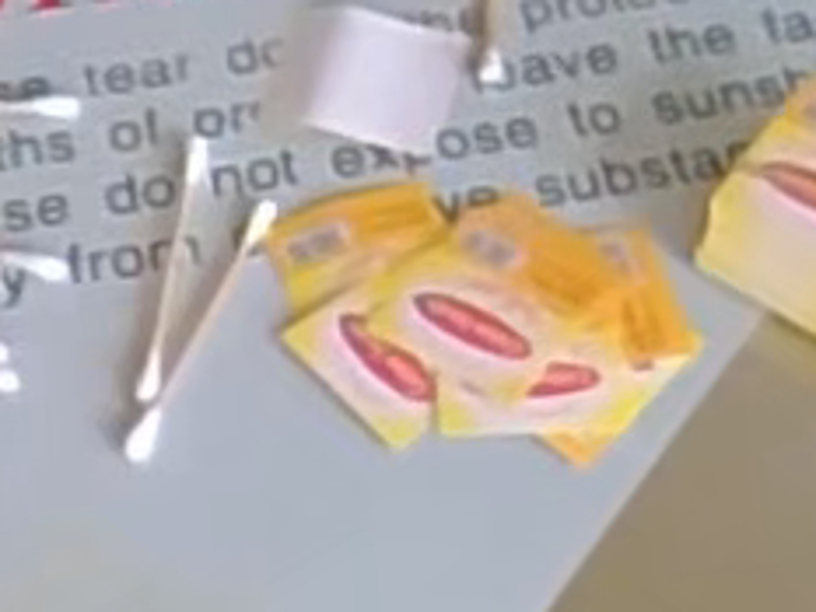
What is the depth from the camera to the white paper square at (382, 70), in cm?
50.1
